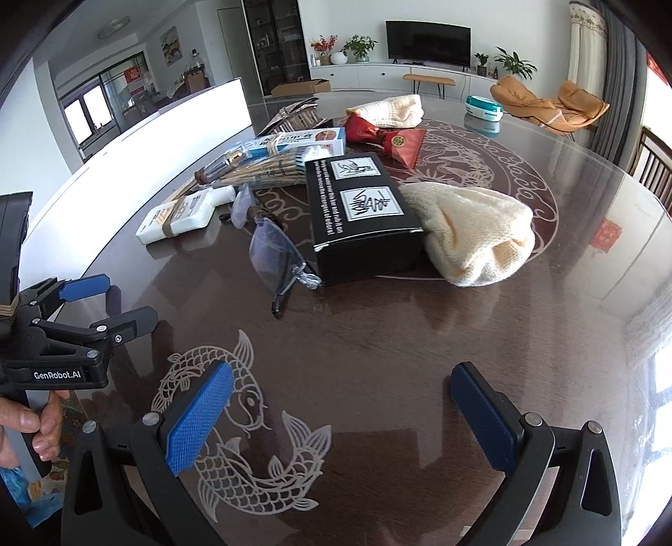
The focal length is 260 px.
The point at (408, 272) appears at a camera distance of 0.154m.
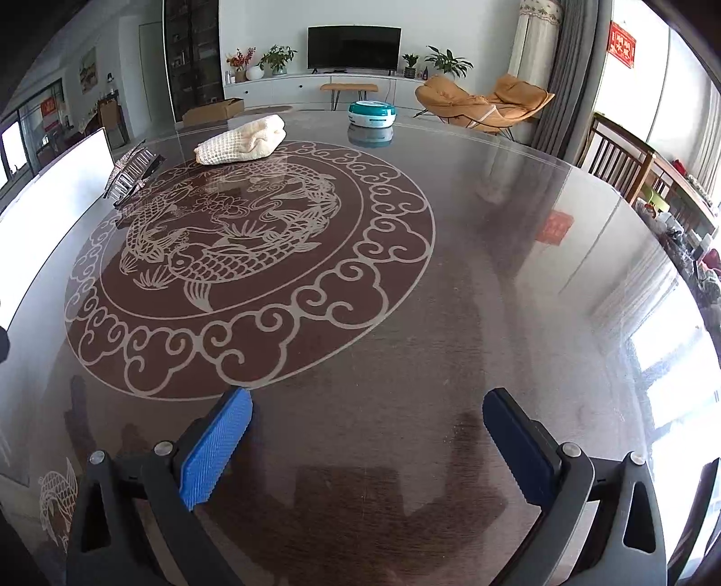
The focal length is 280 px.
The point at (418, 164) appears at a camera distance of 0.274m.
